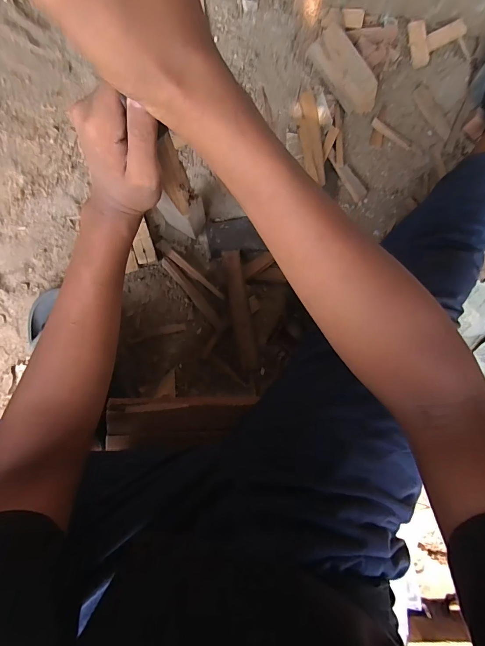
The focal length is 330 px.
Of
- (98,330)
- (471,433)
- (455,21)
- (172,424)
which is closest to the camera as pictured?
(471,433)

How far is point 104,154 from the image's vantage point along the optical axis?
0.231 meters

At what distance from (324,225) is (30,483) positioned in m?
0.279

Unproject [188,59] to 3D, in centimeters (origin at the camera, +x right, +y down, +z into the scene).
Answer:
(-2.3, -11.1, 13.8)

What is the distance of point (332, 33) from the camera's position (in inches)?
21.09

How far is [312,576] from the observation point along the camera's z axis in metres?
0.288

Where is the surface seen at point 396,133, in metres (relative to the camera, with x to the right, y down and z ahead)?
(0.285, -0.352, 0.610)

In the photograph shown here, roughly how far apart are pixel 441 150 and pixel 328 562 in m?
0.694

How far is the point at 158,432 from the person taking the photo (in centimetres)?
42.5

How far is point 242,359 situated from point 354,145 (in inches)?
17.48

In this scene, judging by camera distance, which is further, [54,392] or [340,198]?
[340,198]

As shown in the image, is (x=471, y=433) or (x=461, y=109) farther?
(x=461, y=109)

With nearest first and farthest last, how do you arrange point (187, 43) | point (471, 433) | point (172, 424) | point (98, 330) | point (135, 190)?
point (187, 43) → point (471, 433) → point (135, 190) → point (98, 330) → point (172, 424)

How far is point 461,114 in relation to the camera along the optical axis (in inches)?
23.98

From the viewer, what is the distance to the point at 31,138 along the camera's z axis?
52.7 cm

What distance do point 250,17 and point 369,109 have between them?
25.1cm

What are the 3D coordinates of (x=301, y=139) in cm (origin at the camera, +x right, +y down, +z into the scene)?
(10.4, -32.4, 57.8)

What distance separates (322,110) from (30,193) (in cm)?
50.9

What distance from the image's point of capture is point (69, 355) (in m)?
0.268

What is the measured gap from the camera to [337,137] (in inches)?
22.47

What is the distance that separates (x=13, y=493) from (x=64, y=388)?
0.262 feet

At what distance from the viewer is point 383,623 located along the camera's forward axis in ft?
1.032

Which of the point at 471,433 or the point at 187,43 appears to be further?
the point at 471,433
